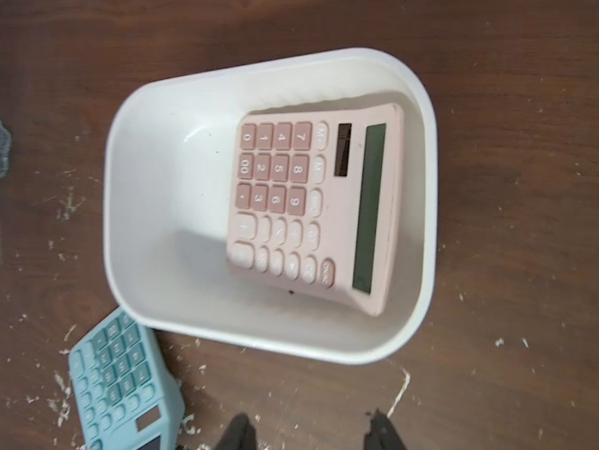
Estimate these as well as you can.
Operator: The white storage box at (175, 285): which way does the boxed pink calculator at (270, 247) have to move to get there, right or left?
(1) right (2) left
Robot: 2
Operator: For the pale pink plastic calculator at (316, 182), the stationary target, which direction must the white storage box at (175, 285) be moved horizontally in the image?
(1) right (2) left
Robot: 1
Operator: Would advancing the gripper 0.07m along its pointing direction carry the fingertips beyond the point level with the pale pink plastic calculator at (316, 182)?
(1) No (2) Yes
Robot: 1
